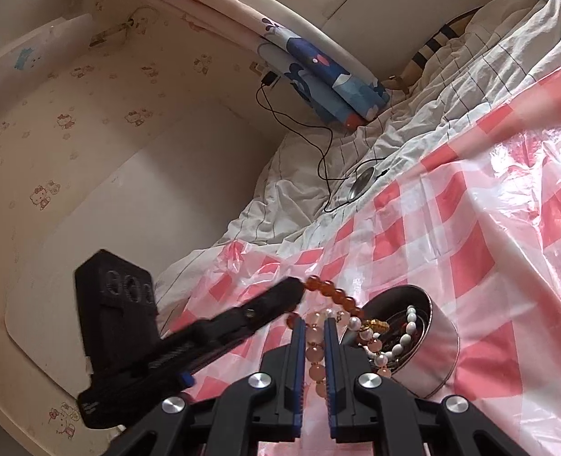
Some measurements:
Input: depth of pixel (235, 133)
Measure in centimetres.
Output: 124.7 centimetres
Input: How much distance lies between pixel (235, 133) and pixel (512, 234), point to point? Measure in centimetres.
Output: 123.8 centimetres
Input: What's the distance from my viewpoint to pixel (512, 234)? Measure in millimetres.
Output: 160 millimetres
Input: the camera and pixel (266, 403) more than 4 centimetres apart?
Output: yes
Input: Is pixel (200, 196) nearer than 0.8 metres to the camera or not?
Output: no
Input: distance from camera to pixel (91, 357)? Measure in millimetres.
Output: 127 millimetres
